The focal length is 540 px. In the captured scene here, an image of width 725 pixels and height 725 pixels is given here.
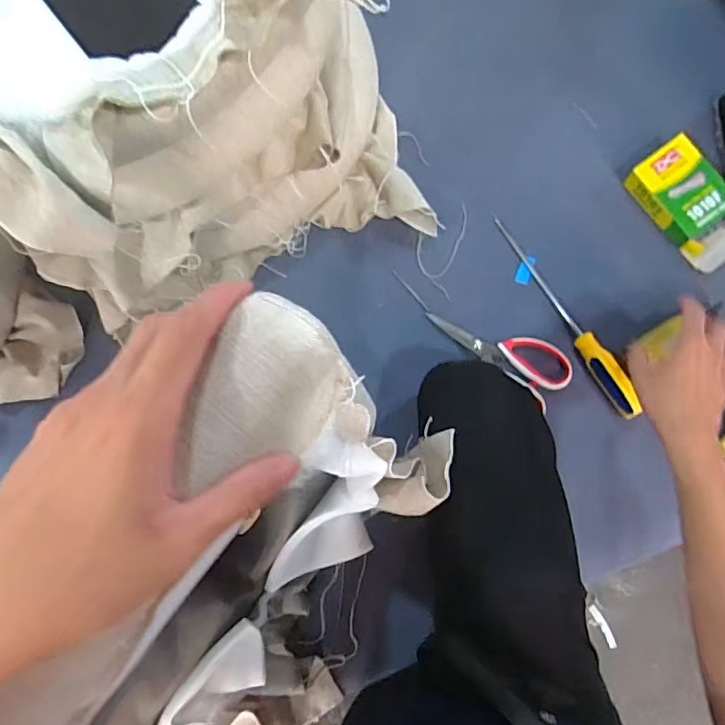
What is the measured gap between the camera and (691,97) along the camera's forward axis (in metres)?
0.682

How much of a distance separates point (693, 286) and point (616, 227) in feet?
0.395

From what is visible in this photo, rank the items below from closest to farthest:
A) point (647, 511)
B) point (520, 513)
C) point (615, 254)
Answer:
point (520, 513) < point (647, 511) < point (615, 254)

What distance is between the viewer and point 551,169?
75.6cm

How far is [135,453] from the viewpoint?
7.95 inches

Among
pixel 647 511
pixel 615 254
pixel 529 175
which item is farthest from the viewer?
pixel 529 175

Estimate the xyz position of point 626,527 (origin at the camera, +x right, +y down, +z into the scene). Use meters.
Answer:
(0.326, 0.204, 0.632)

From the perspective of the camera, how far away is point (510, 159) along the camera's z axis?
2.571 ft

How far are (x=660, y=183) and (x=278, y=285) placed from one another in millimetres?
489

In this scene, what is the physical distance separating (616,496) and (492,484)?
0.231 metres

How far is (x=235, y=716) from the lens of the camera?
552 millimetres

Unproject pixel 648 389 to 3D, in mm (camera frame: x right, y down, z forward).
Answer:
(271, 26, 497)

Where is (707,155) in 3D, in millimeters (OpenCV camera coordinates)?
(425, -251, 675)

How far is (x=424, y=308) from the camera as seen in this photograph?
2.302 ft

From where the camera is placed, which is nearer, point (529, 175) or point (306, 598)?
point (306, 598)

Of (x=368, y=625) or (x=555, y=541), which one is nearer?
(x=555, y=541)

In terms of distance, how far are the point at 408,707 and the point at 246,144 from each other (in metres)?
0.546

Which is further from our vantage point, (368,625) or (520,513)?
(368,625)

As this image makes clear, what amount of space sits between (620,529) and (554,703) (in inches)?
10.76

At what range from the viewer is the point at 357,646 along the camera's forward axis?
0.636 meters

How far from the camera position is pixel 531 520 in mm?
509

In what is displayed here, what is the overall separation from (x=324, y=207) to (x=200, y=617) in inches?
20.38

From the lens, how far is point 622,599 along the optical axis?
1.237 meters
